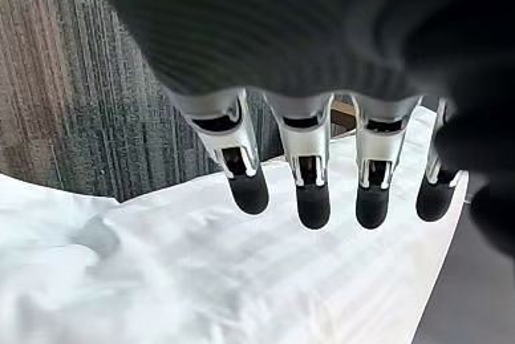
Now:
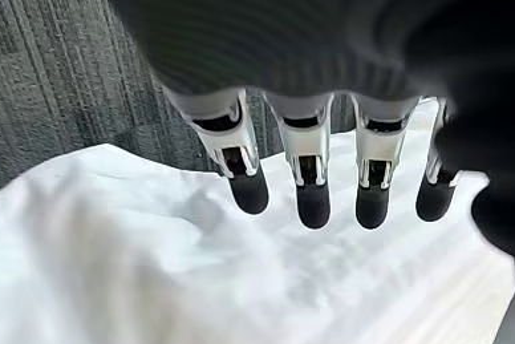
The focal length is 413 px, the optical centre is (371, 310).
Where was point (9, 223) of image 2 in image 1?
out of view
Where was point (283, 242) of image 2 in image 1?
[180, 274]
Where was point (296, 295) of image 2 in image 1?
[189, 326]
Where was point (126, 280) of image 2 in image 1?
[2, 313]
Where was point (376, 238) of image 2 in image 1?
[276, 269]
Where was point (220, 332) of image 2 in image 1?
out of view
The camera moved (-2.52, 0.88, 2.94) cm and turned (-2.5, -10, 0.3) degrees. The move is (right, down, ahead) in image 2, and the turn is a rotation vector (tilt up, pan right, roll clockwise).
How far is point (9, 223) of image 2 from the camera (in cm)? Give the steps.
In image 1: out of view, so can't triangulate
Estimated depth ≈ 23.9 cm
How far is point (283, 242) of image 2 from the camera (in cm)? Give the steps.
In image 1: (180, 274)
Lens distortion: small
Corrected for the turn = (180, 274) rotated by (2.5, 10, -0.3) degrees = (261, 259)
Disparity in x = 261 − 283 = -22 px
Pixels from centre = 261 − 371 = -110 px
Depth = (focal length × move right − pixels from centre × move ahead) / disparity = (413 × (-2.52) − (-110) × 2.94) / (-22) = (-1040.76 − (-323.4)) / (-22) = -717.36 / (-22) = 32.6 cm
